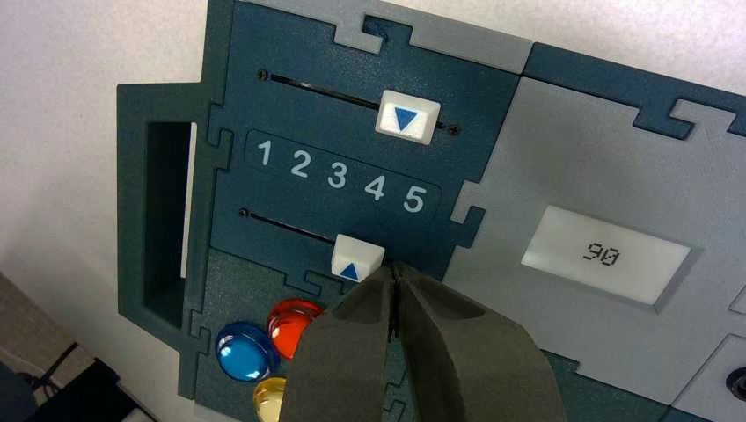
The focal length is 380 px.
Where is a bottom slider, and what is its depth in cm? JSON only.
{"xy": [358, 257], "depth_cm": 13.7}
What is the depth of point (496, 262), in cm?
14.1
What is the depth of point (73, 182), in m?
0.28
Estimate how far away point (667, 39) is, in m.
0.18
